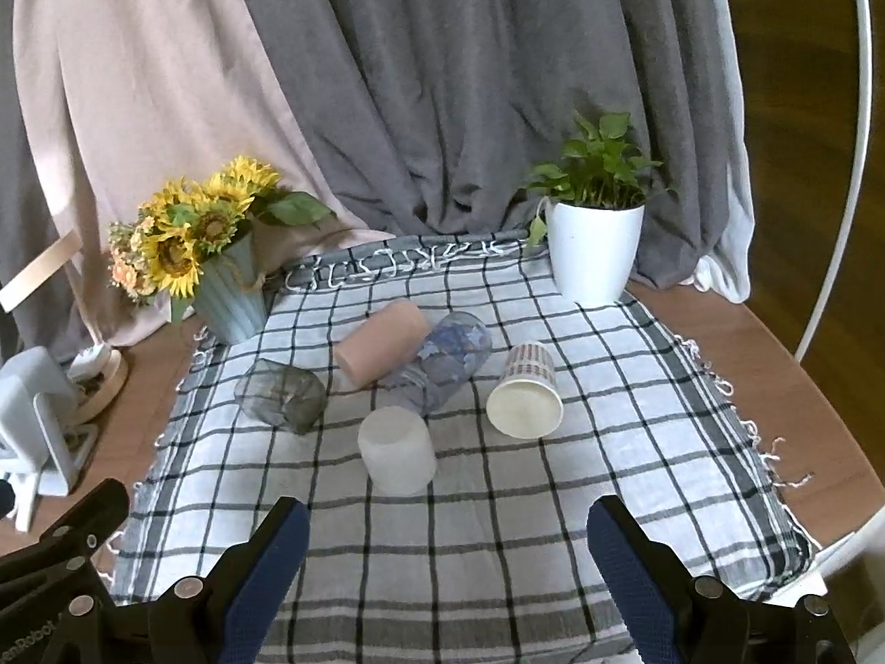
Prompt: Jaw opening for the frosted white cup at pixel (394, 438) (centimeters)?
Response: 6.2 centimeters

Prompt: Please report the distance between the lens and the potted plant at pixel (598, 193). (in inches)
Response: 19.5 inches

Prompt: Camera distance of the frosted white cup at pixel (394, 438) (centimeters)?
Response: 35.7 centimeters

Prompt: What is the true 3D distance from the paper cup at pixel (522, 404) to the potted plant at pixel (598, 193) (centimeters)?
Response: 32.1 centimeters

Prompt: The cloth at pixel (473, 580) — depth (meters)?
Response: 0.318 meters

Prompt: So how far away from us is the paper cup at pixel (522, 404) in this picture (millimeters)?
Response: 404 millimeters

